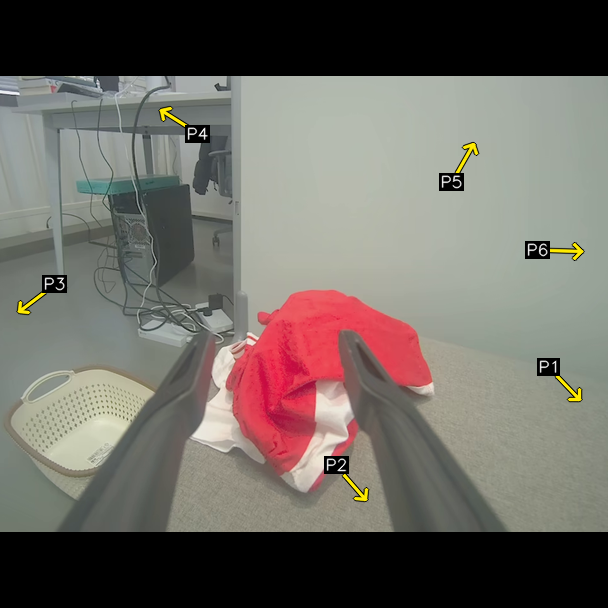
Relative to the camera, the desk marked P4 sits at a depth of 34.1 inches.
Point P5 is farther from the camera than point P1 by 9.5 inches.
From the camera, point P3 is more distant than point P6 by 24.3 inches.
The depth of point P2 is 9.7 inches.
